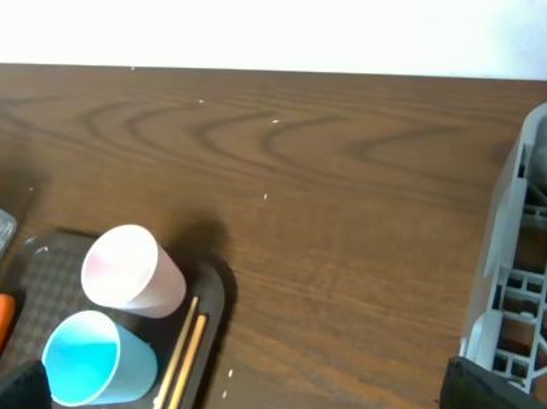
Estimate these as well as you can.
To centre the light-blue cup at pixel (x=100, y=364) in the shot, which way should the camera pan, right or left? Left.
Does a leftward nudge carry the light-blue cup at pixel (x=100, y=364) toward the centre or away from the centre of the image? Away from the centre.
